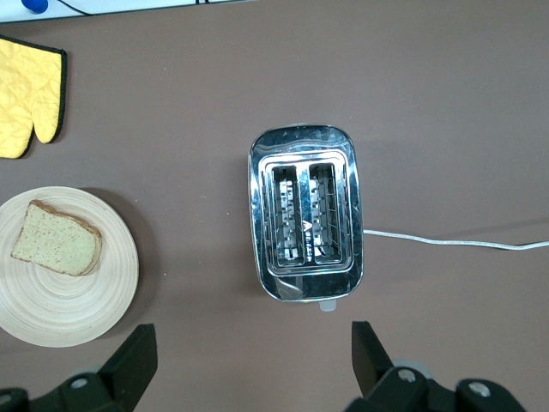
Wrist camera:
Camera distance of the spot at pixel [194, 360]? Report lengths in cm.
65.3 cm.
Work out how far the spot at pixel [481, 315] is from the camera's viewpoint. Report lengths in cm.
63.5 cm.
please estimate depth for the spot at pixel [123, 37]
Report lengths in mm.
640 mm.
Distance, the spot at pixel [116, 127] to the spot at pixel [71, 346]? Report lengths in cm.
42.7 cm.
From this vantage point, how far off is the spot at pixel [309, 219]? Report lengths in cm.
46.5 cm.
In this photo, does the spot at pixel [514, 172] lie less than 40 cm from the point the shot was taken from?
No.
